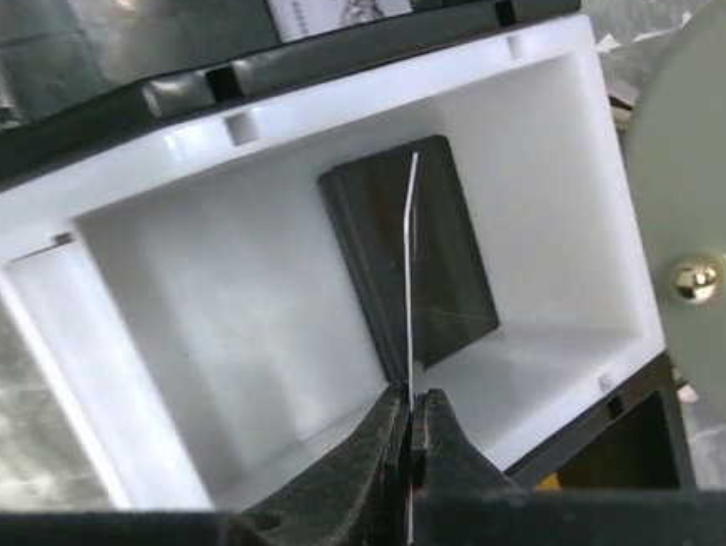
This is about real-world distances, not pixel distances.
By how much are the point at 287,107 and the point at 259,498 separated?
5.01 inches

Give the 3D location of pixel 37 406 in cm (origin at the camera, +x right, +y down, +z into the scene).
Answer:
(-9.6, 4.0, 20.4)

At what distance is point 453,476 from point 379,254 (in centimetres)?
17.1

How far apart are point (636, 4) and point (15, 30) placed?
285mm

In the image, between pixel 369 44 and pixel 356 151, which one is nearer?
pixel 369 44

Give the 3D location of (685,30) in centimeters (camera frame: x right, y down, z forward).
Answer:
(12.4, -9.4, 24.5)

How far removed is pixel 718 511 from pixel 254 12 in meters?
0.233

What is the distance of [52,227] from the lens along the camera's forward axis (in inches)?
6.39

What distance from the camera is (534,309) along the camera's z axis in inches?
10.34

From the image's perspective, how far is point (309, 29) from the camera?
0.787ft

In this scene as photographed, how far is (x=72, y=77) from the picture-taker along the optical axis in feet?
0.685

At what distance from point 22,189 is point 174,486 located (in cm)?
8.3

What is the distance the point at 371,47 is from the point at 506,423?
117 mm

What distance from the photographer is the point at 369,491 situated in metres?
0.085

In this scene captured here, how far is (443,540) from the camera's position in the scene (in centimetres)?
3.1

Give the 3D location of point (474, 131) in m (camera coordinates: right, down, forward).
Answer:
(0.043, -0.054, 0.251)

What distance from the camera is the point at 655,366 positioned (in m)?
0.226

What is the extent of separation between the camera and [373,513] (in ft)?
0.258

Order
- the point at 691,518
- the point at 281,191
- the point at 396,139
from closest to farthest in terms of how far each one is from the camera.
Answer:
the point at 691,518, the point at 281,191, the point at 396,139

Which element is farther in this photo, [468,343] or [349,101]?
[468,343]

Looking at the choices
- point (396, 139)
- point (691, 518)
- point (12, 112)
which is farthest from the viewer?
point (396, 139)

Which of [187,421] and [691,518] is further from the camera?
[187,421]

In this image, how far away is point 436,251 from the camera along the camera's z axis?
0.877 ft
